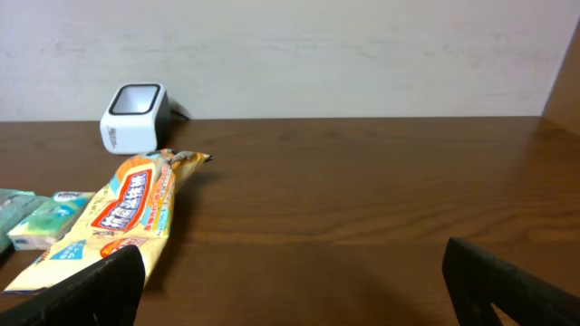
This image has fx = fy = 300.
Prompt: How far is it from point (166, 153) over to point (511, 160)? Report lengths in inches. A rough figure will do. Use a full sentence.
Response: The distance of point (166, 153) from point (511, 160) is about 20 inches.

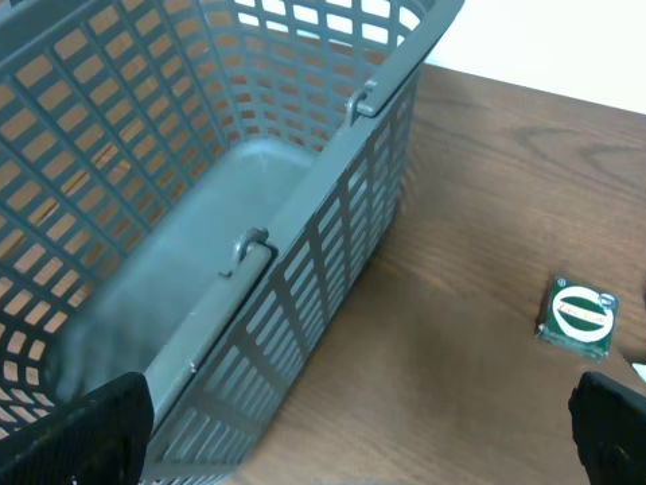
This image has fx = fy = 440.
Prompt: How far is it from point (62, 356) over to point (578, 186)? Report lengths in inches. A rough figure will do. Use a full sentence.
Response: The distance of point (62, 356) from point (578, 186) is about 23 inches.

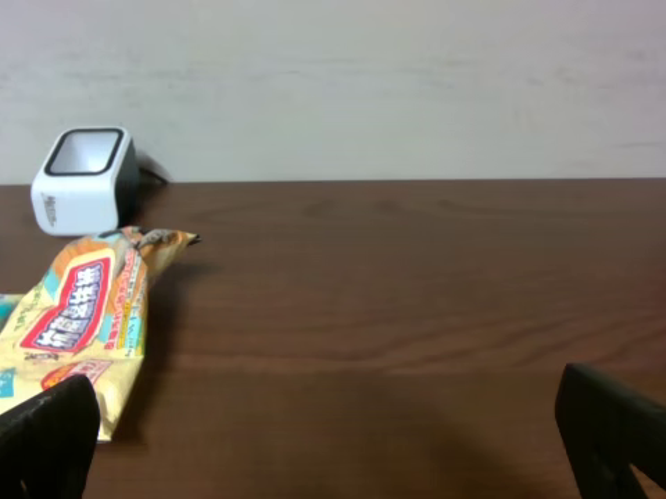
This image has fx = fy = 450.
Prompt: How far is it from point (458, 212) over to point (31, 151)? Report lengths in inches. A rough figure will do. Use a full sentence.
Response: The distance of point (458, 212) from point (31, 151) is about 22 inches.

